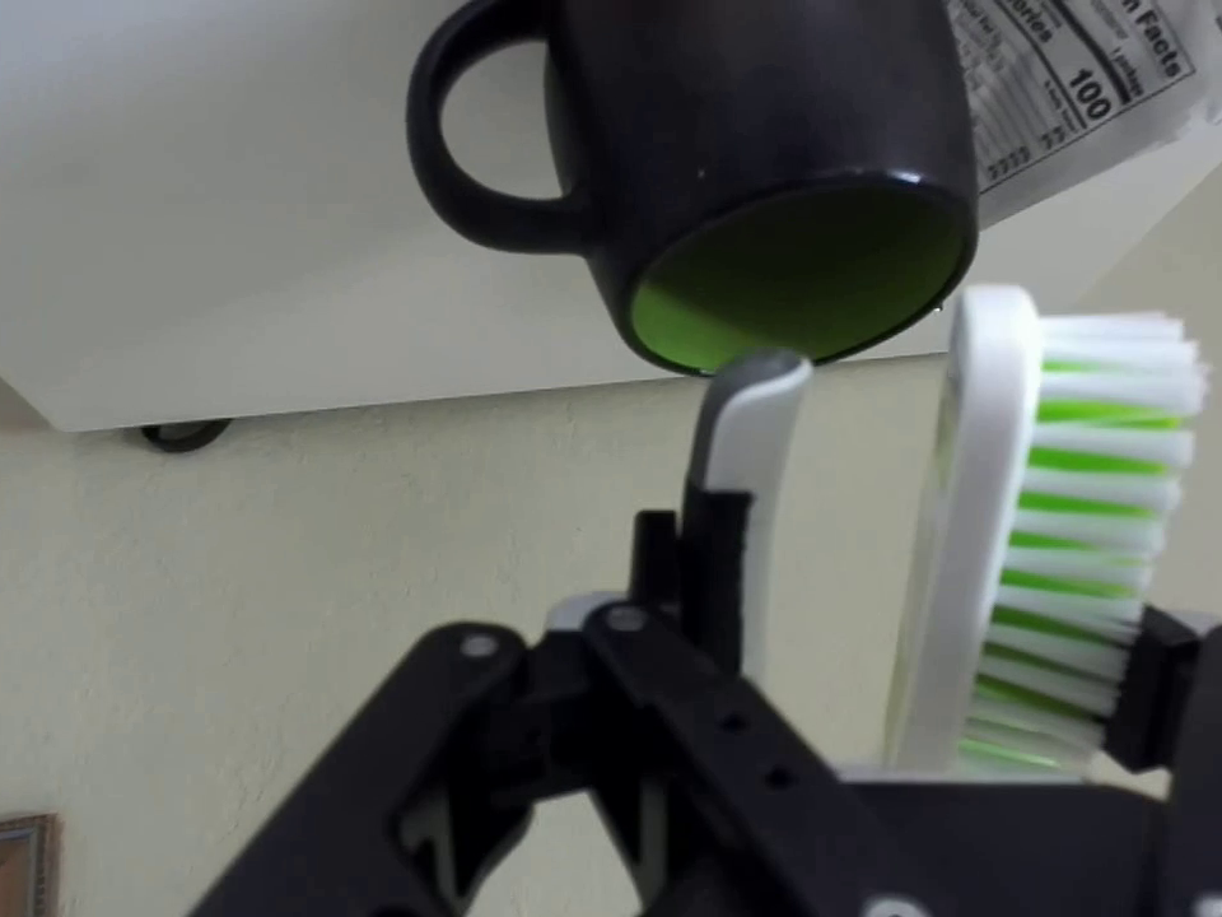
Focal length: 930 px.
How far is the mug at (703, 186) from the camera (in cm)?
21.1
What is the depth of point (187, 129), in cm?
28.5
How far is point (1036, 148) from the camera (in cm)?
27.3
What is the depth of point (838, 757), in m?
0.457
